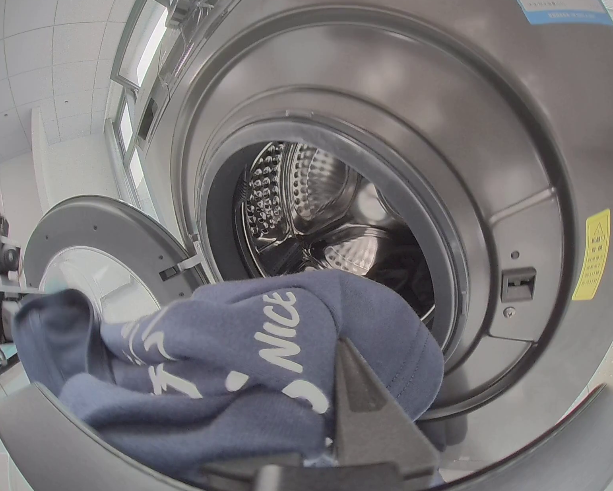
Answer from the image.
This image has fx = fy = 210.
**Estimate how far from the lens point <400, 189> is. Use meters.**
0.108 metres

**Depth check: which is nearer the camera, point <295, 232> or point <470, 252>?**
Point <470, 252>

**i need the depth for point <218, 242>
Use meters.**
0.283 metres

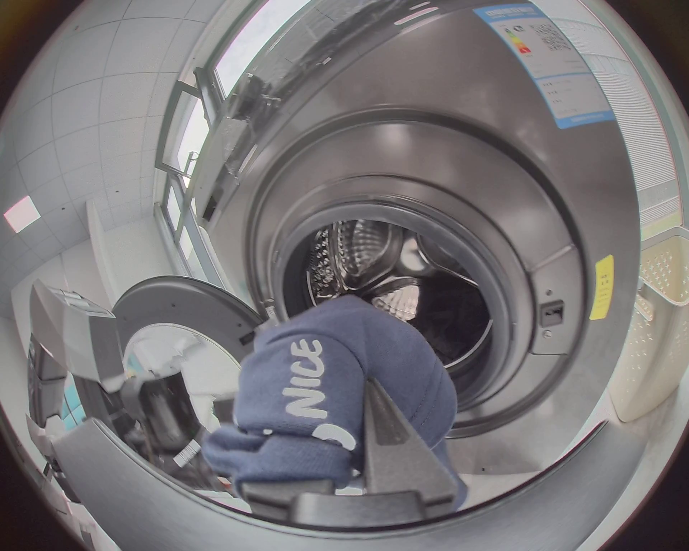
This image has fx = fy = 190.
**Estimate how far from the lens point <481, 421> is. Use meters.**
0.178 metres

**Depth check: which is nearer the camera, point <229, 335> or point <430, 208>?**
Point <430, 208>

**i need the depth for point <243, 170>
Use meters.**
0.201 metres

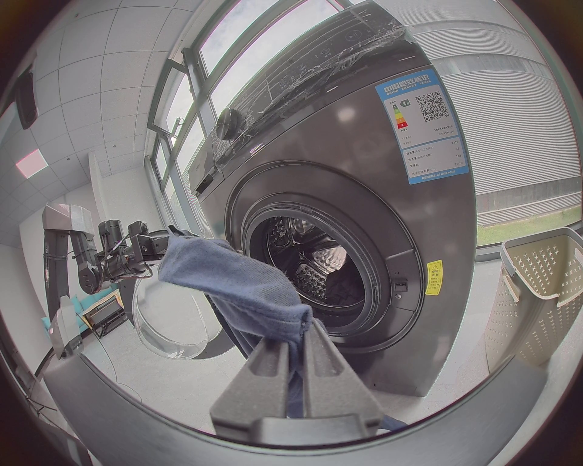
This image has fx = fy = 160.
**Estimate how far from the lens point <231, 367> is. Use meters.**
0.614 metres

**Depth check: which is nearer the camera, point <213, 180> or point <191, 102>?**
Point <213, 180>

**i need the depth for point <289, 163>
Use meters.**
0.213 metres

